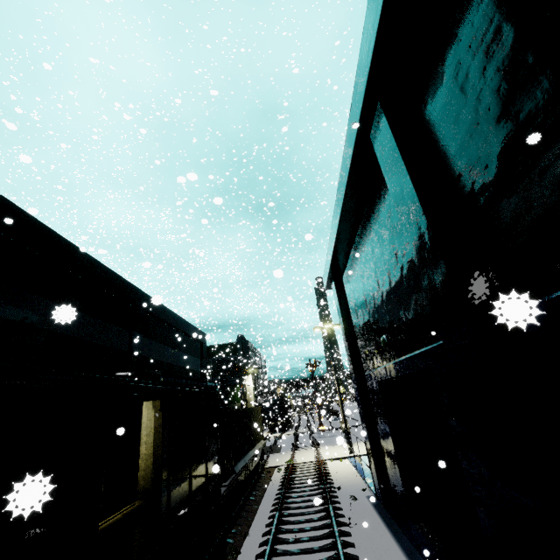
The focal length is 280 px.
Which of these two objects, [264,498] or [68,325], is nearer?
[68,325]

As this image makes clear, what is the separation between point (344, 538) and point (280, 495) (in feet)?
19.6

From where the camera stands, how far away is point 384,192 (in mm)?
7805

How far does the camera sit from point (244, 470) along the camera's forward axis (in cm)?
1474

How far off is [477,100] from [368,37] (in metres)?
2.67

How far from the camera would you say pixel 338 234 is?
11062mm

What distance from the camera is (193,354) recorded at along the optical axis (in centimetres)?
2319

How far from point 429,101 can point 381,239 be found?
4.03 m

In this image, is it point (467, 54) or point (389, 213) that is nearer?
point (467, 54)

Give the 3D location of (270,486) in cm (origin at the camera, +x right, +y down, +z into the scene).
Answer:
(-53, 1189, 1616)

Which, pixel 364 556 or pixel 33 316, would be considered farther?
pixel 33 316

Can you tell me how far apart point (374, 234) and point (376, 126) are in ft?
11.5

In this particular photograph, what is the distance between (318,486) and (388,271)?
12651mm

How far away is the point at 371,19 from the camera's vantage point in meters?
5.08

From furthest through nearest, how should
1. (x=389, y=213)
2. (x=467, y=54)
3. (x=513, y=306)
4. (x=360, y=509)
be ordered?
(x=360, y=509) > (x=389, y=213) > (x=467, y=54) > (x=513, y=306)

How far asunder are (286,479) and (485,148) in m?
17.6

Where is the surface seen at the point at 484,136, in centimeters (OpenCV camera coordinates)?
(290, -203, 397)

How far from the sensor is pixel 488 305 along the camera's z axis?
13.6 ft

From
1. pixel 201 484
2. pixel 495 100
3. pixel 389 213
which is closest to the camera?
pixel 495 100

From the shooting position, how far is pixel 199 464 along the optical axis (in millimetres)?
8297

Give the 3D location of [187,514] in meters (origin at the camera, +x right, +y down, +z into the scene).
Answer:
(-2.33, 5.91, 7.07)

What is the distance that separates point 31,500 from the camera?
1.29m

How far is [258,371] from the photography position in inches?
2282
